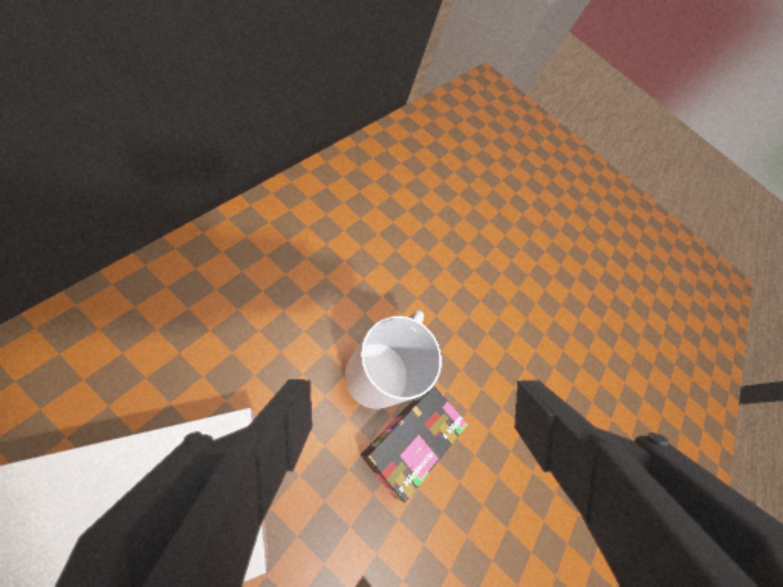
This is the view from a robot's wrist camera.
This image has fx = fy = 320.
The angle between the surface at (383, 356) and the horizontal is 1 degree.
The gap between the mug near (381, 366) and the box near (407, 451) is 1.1 centimetres.
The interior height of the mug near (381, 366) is 9.0 centimetres.
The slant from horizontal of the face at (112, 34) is 90 degrees.
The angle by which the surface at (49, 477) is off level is 0 degrees.
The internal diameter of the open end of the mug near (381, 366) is 7.0 centimetres.
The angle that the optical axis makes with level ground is 60 degrees.
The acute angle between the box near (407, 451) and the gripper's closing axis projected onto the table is 44 degrees.
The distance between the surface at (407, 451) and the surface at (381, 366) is 9.4 centimetres.
